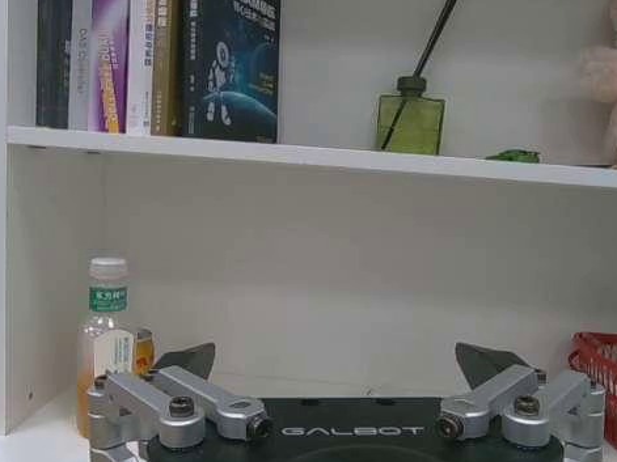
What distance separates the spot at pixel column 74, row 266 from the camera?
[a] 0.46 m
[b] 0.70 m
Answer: b
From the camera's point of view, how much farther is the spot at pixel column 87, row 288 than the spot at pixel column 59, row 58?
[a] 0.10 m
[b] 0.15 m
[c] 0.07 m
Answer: a
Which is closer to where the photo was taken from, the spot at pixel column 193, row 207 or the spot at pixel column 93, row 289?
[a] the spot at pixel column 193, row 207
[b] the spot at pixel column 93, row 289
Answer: b
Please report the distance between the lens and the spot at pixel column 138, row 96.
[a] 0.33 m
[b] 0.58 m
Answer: b
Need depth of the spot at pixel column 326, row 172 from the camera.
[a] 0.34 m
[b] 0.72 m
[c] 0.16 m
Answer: b
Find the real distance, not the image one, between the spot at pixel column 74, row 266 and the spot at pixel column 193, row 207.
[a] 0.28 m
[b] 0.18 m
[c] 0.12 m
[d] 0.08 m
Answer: b
